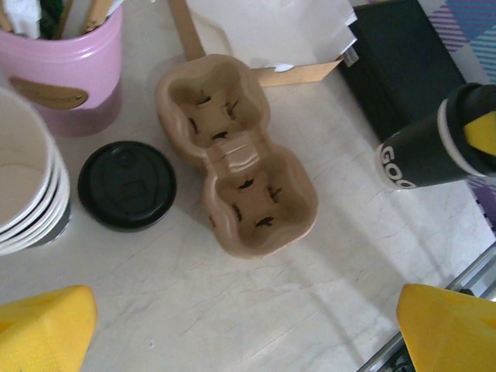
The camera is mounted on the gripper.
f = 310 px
Prompt: Is the black lids narrow enough for a parallel gripper with a 35 millimeters stroke?
Response: No.

Prompt: If the robot picked up the moulded pulp carrier, which horizontal direction would it need to carry it to reach the black lids?
Response: Left.

